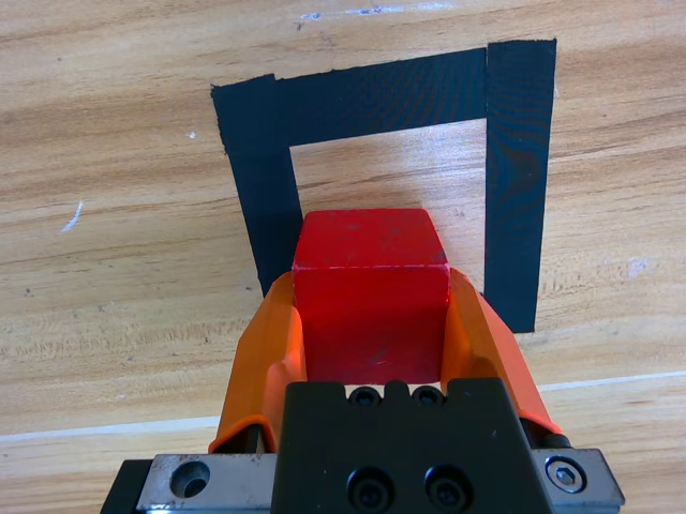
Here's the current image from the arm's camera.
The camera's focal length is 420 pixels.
(1) I need to know which is nearer the camera, the black tape rectangle at <520, 172> or the red cube at <370, 295>.
(1) the black tape rectangle (2) the red cube
Solution: (2)
(2) From where this photo was taken, how far away is the spot at pixel <635, 272>?
(1) 152 millimetres (2) 100 millimetres
Solution: (1)
(3) Where along the depth axis is the spot at pixel <437, 36>, counting from the camera?
(1) 190 millimetres (2) 121 millimetres
Solution: (2)
(4) the spot at pixel <291, 358> further from lens than the spot at pixel <546, 236>
(1) No (2) Yes
Solution: (1)
(5) What's the distance from my viewpoint to the spot at pixel <358, 97>?
(1) 317 millimetres (2) 498 millimetres (3) 128 millimetres (4) 201 millimetres
Solution: (3)
